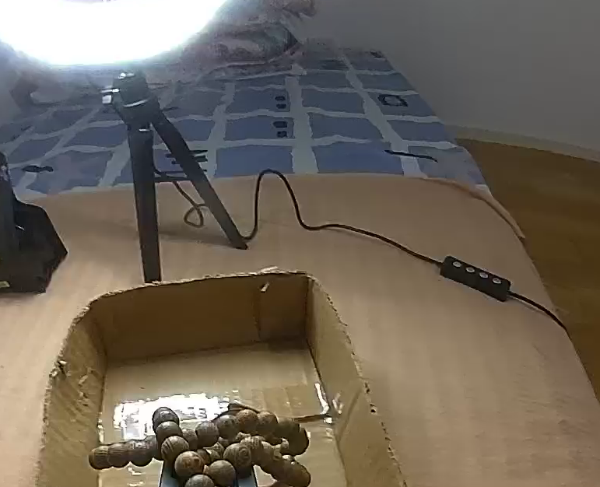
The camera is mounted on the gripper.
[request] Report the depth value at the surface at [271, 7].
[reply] Roughly 101.9 centimeters from the viewpoint.
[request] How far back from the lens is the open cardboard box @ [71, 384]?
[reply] The depth is 26.8 centimeters.
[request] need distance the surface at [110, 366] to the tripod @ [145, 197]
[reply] I'd say 14.9 centimeters.
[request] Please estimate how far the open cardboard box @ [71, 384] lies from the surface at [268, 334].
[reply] Roughly 15.1 centimeters.
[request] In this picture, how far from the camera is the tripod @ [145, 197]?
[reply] Roughly 39.8 centimeters from the viewpoint.
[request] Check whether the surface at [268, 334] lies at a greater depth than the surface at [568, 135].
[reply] No
